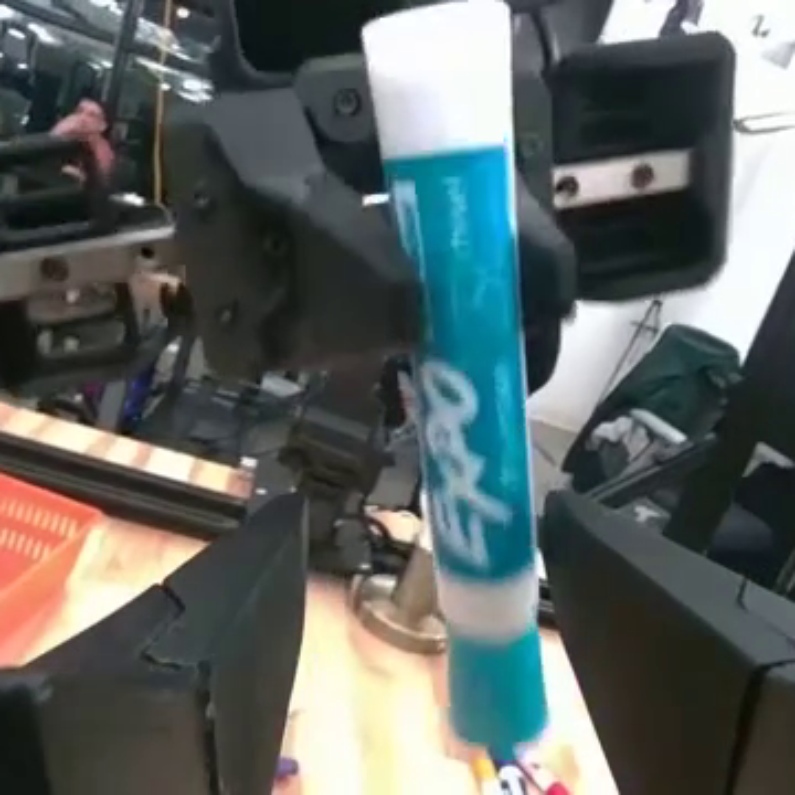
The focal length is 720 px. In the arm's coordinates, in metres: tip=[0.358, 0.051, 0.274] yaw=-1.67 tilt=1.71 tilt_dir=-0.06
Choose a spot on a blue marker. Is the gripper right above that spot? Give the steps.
Blue marker: at (438, 45)
Spot straight below the gripper: (433, 528)
Gap right in the picture ≈ -0.018 m
Gap up in the picture ≈ -0.010 m (as if seen from straight overhead; perspective puts the point's pixel above the landing spot)
Picture right, in the arm's axes = (cos(yaw), sin(yaw)) = (cos(-1.67), sin(-1.67)) = (-0.099, -0.995)
Picture up, in the arm's axes = (-sin(yaw), cos(yaw)) = (0.995, -0.099)
Move = gap right * picture right + gap up * picture up = -0.018 * (-0.099, -0.995) + (-0.010) * (0.995, -0.099) = (-0.008, 0.019) m
Target = tip + move = (0.358, 0.051) + (-0.008, 0.019) = (0.350, 0.070) m
Distance to move = sqrt((-0.008)^2 + 0.019^2) = 0.021 m
Lined up (within 0.02 m)? 0.021 >= 0.02, so no
